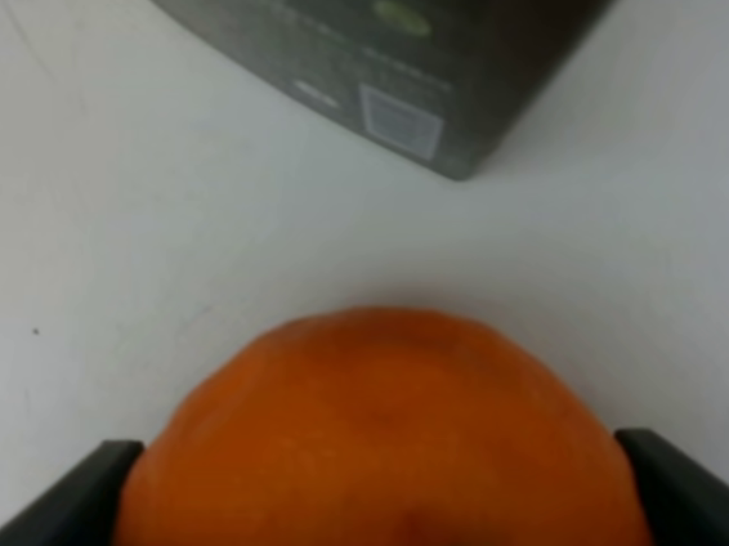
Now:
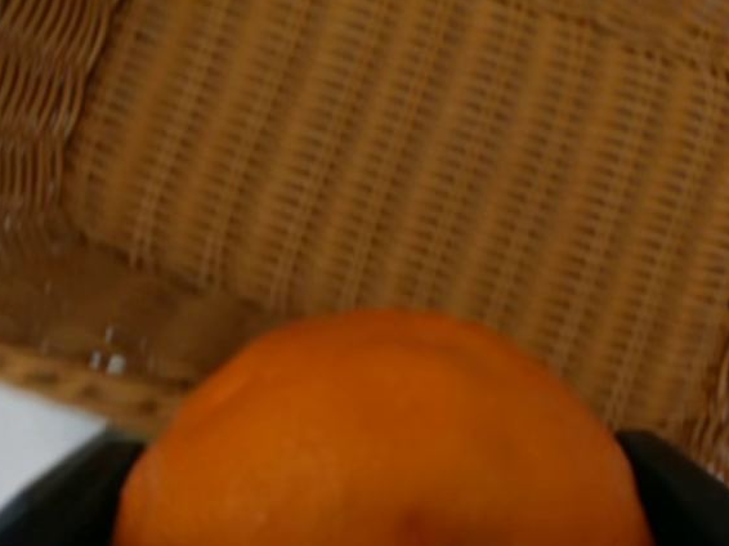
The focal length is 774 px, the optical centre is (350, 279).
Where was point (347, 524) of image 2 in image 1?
moved
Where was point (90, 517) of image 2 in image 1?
on the gripper
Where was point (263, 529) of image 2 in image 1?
moved
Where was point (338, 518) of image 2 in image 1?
moved
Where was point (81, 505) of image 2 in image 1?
on the gripper
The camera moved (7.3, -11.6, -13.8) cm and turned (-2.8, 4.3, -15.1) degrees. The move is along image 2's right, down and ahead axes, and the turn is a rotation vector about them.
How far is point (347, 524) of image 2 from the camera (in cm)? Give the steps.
Same point in image 1: it moved, so can't triangulate
Depth by eye ~ 8.0 cm
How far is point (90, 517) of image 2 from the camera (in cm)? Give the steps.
Same point in image 1: it moves with the camera, so can't triangulate
Depth by eye ~ 10.1 cm
